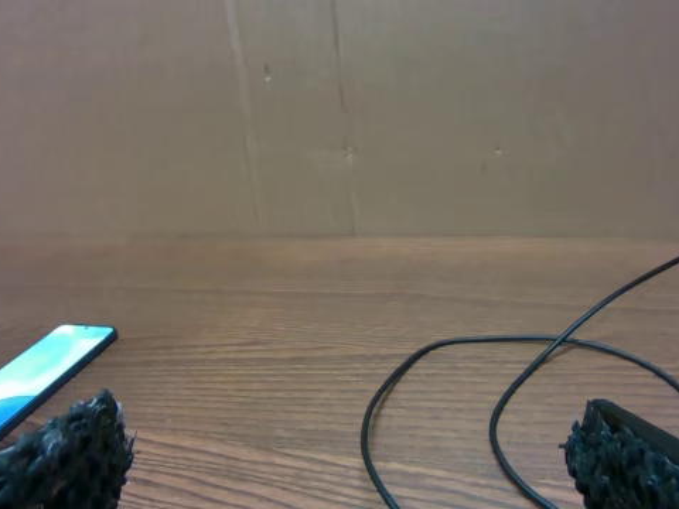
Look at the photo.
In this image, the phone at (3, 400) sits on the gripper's left.
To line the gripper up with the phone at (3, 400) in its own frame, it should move 11.9 in left and 8.0 in down.
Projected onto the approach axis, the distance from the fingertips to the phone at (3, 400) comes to 8.8 in.
